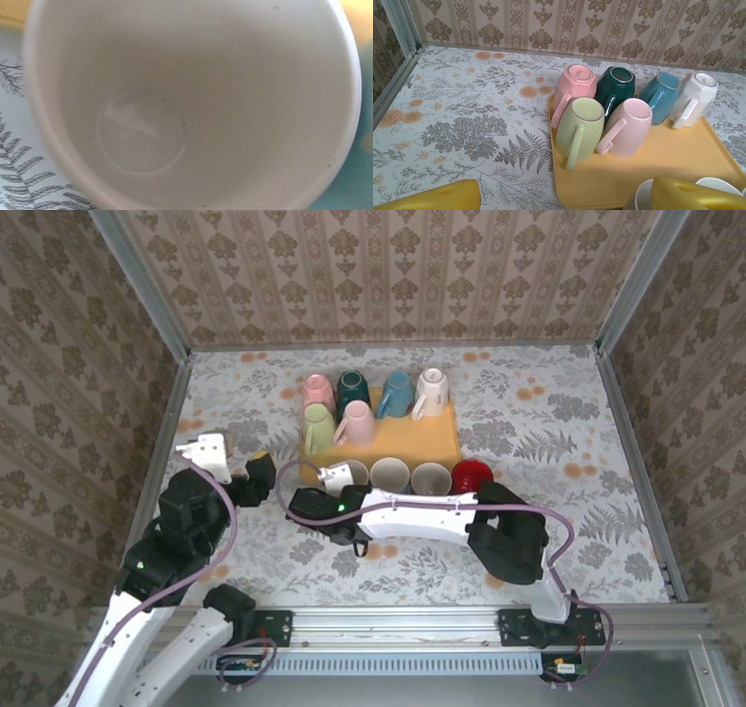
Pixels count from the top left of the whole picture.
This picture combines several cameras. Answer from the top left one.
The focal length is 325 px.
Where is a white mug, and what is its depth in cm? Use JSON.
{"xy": [189, 81], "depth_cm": 13.3}
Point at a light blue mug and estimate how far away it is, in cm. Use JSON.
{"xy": [370, 179], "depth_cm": 7.8}
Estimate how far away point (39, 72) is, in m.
0.067
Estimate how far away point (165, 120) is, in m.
0.153
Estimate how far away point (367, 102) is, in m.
0.079
